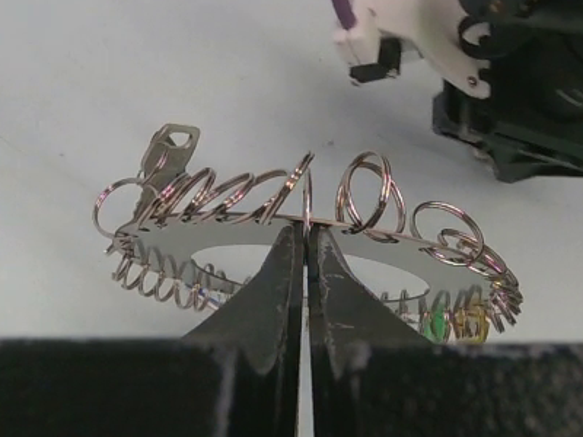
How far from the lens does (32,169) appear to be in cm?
42.2

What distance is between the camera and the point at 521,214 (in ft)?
1.236

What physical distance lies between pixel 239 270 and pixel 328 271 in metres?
0.271

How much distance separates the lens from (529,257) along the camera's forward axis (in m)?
0.367

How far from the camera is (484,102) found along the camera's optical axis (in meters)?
0.270

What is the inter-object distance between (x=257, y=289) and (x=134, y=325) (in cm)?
29.5

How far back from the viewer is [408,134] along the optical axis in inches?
15.91

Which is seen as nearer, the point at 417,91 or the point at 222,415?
the point at 222,415

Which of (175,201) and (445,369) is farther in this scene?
(175,201)

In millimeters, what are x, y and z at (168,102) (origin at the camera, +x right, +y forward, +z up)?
(-94, 432, 89)

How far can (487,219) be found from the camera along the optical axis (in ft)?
1.239

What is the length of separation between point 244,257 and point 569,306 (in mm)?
209

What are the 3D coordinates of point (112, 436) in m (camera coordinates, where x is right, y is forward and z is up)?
(-0.010, 0.033, -0.012)

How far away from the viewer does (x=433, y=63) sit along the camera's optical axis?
0.839ft

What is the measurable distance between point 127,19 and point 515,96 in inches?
12.95

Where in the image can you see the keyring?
(184,235)

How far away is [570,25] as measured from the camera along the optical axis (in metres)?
0.189

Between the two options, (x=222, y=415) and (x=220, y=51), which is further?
(x=220, y=51)
